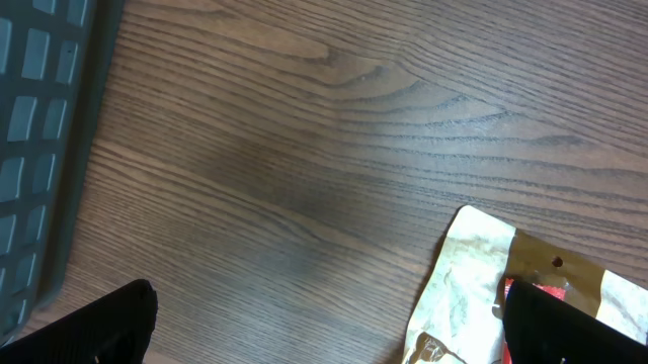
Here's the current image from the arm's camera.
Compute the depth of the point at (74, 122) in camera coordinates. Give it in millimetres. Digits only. 240
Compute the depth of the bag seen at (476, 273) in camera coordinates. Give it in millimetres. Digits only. 243
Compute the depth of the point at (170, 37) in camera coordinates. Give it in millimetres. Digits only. 244
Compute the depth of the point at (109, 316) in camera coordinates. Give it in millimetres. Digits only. 75
